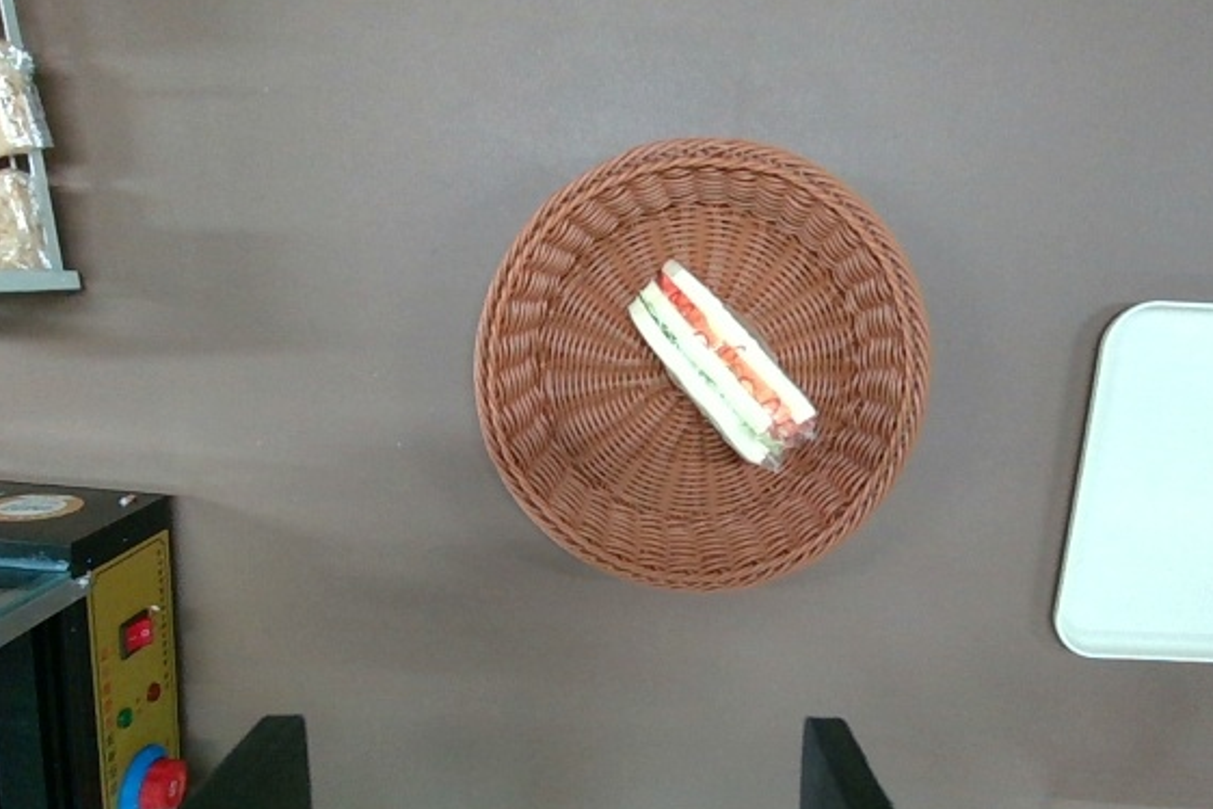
Turned upside down by a half turn, would the image show the tray located at [1188, 548] in its left half?
yes
Which way should the tray located at [1188, 548] slide to get closer to the centre of the photo, left or right?
left
